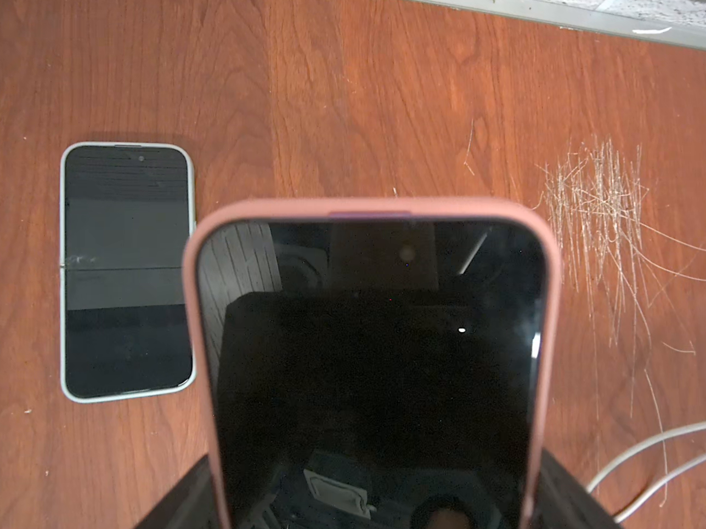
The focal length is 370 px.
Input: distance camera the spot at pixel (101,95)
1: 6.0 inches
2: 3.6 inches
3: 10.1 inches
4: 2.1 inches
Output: 3
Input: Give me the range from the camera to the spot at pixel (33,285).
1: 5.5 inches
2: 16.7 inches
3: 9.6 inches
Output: 3
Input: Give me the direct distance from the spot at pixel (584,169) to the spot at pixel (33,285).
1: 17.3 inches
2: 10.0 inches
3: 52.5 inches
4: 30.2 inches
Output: 1
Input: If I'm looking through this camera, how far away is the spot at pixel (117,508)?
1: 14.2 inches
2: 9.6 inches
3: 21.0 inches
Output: 2
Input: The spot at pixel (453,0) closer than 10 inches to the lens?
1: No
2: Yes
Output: 1
